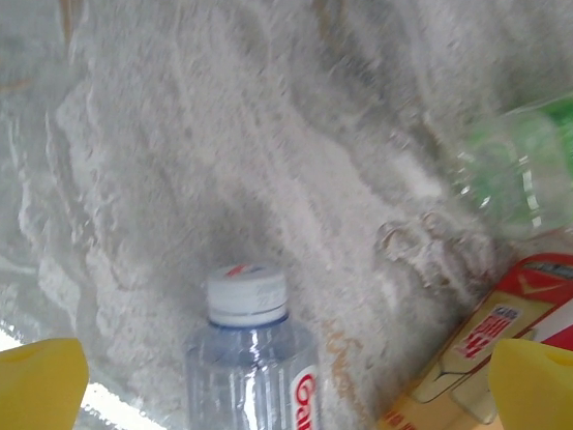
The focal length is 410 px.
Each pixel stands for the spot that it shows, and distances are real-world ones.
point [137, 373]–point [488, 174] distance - 187 mm.
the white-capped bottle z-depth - 149 mm.
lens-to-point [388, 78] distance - 210 mm.
